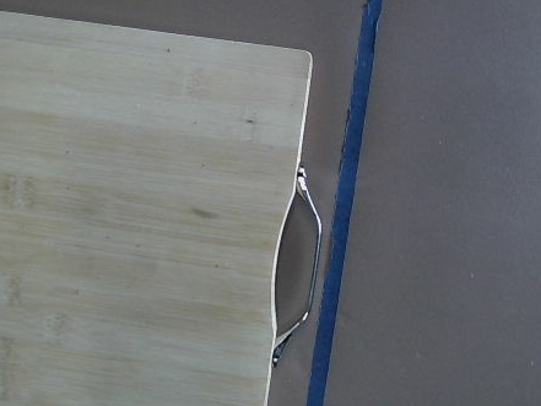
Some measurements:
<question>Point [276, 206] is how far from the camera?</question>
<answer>Close to 0.328 m.</answer>
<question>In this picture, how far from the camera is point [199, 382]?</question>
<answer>Point [199, 382] sits about 0.339 m away.</answer>
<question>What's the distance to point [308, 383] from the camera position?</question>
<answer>Estimated at 0.342 m.</answer>
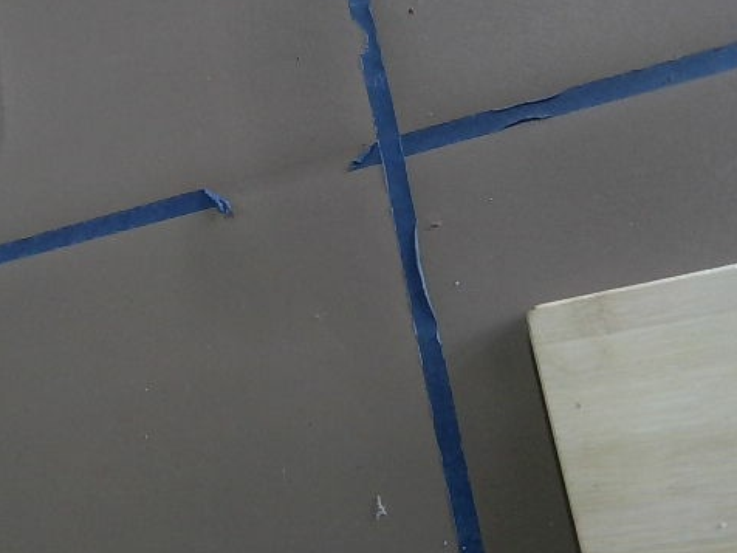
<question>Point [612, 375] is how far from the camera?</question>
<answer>Close to 0.271 m.</answer>
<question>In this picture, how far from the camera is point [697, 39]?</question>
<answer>Point [697, 39] sits about 0.284 m away.</answer>
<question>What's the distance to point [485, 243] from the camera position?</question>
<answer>Estimated at 0.300 m.</answer>
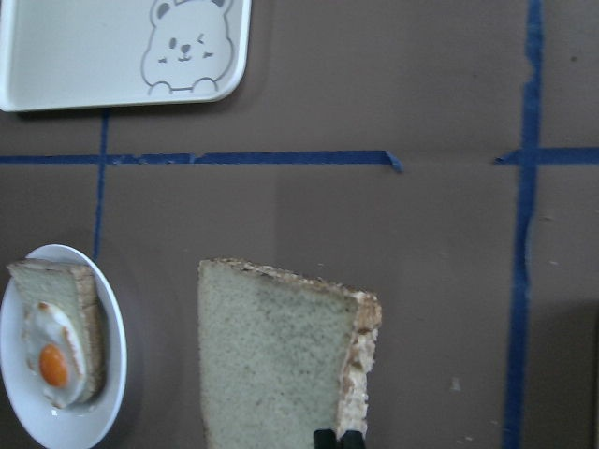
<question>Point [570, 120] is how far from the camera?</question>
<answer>Close to 0.257 m.</answer>
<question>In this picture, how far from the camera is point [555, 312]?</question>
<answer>Point [555, 312] sits about 0.254 m away.</answer>
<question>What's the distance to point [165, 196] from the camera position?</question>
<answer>Estimated at 0.411 m.</answer>
